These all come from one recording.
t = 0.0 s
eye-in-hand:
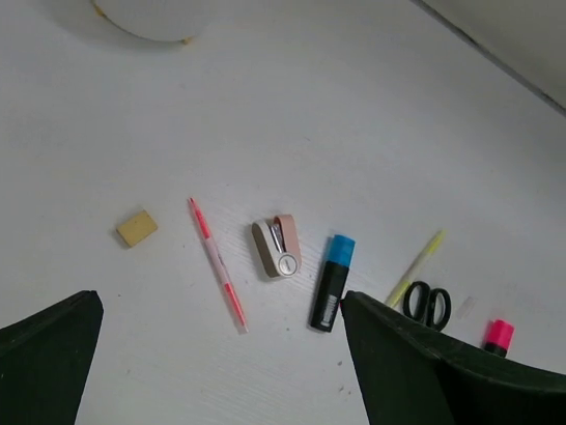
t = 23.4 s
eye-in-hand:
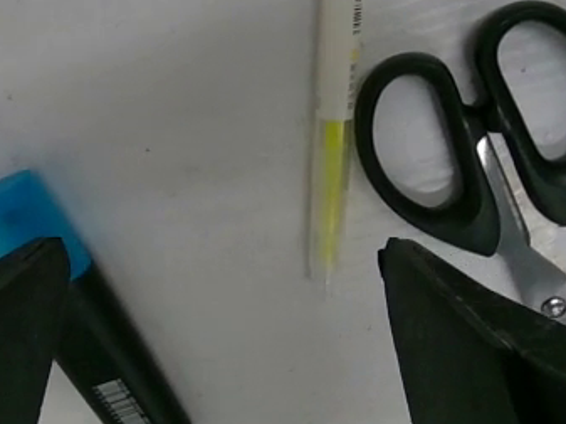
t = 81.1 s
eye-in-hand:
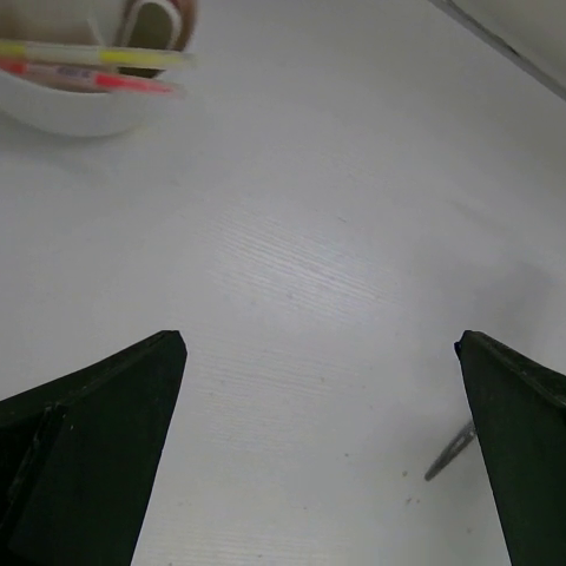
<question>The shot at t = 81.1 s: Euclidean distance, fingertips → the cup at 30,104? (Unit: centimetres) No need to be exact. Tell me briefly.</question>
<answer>Around 25 cm, I'd say.</answer>
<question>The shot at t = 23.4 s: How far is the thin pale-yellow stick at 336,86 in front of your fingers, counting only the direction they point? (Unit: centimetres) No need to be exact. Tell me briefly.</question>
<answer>Around 4 cm forward.</answer>
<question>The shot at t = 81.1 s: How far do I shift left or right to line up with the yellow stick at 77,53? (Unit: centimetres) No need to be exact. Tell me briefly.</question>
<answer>14 cm to the left or so.</answer>
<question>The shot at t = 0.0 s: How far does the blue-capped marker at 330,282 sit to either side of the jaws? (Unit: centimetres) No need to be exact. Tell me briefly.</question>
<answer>Best guess: 11 cm to the right.</answer>
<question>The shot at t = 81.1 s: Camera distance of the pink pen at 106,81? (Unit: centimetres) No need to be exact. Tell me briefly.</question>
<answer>About 26 cm.</answer>
